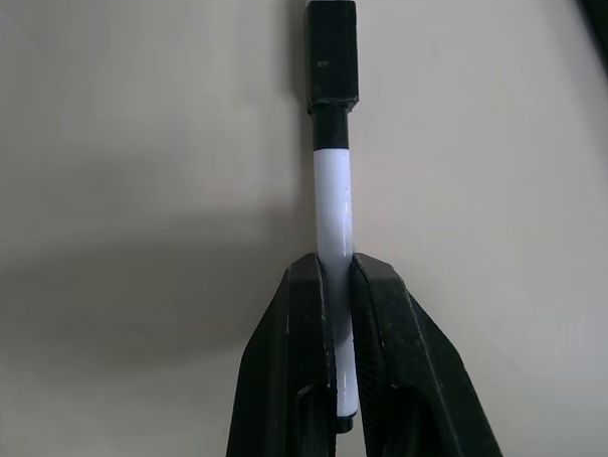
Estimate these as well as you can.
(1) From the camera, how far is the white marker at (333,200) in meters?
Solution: Roughly 0.092 m from the viewpoint.
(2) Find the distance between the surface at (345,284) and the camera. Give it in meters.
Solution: I'd estimate 0.095 m.
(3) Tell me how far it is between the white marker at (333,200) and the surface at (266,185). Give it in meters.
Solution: approx 0.017 m
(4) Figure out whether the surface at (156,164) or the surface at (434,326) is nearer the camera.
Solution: Going with the surface at (434,326).
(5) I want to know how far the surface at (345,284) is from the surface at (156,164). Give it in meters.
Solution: Estimated: 0.053 m.
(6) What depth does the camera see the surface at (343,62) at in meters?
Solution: Approximately 0.091 m.
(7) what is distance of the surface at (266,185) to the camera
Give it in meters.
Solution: About 0.096 m.
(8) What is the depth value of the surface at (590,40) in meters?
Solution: About 0.105 m.
